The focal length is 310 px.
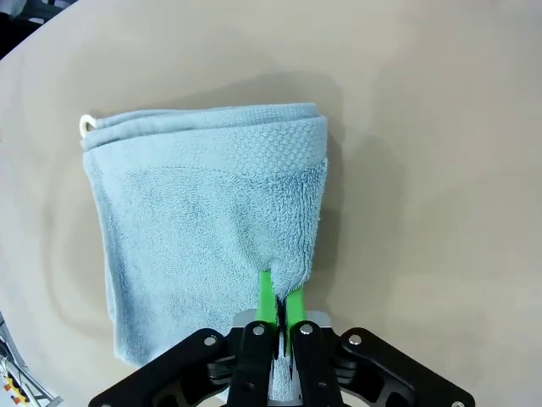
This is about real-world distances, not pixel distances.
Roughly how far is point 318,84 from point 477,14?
0.306 feet

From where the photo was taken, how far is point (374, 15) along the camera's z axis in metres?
0.123

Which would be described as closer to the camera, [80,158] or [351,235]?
[351,235]

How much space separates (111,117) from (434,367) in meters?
0.266

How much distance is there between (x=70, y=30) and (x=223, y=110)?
0.641 ft

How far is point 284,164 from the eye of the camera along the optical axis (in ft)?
0.416

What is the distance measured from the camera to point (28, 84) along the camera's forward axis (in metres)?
0.227

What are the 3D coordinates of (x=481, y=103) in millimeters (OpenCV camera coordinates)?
(100, -52, 116)

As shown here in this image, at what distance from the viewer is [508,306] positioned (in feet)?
0.433

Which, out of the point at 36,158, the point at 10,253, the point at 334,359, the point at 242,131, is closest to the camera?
the point at 334,359

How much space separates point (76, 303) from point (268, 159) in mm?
283

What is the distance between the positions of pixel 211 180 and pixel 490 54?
0.502 feet

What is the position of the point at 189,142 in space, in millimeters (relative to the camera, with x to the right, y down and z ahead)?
(-40, -33, 143)

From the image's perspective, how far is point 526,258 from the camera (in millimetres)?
123

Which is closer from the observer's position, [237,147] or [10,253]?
[237,147]

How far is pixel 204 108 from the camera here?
6.52 inches

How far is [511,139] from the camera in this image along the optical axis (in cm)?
11.5

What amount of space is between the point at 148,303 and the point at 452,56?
232mm

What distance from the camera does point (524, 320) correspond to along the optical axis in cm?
12.9

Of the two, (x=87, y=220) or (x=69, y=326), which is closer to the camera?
(x=87, y=220)

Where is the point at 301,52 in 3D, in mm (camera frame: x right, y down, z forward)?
(15, -80, 140)

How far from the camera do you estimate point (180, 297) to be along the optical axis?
180 millimetres

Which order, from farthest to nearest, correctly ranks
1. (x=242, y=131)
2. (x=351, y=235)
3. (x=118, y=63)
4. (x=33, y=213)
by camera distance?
1. (x=33, y=213)
2. (x=118, y=63)
3. (x=351, y=235)
4. (x=242, y=131)
